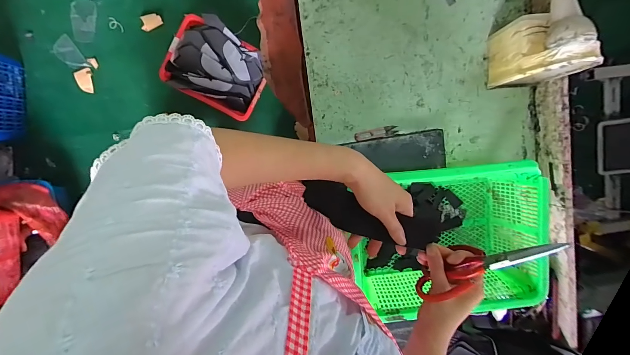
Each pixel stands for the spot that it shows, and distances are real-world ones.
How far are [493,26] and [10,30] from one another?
192.9 centimetres

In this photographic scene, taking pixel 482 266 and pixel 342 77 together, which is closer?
pixel 482 266

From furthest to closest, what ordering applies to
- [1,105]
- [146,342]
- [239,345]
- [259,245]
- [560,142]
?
1. [1,105]
2. [560,142]
3. [259,245]
4. [239,345]
5. [146,342]

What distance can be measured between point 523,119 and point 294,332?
801mm

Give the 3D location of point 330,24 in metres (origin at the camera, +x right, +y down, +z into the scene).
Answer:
(0.035, -0.344, 0.691)

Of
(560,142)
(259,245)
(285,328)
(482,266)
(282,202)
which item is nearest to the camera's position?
(285,328)

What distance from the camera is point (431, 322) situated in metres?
0.420

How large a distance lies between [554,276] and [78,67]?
1.908 m

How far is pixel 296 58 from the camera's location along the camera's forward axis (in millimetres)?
697

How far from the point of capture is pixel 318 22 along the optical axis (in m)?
0.688

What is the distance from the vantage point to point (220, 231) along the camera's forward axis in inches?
7.54

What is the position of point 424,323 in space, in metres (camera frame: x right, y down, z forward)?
(0.152, 0.201, 0.425)

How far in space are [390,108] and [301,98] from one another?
0.208 metres

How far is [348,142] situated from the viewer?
72.1 cm

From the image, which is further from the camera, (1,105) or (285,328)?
(1,105)

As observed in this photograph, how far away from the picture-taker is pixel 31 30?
1355 millimetres

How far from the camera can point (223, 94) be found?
1.336 meters

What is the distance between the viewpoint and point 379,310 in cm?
63.6

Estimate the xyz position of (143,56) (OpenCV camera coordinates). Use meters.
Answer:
(-0.780, -0.550, 1.402)

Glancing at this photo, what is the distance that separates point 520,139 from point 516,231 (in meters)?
0.233

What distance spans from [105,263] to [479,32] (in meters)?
0.832

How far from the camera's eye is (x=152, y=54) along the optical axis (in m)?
1.407

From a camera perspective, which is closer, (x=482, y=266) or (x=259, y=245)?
(x=259, y=245)
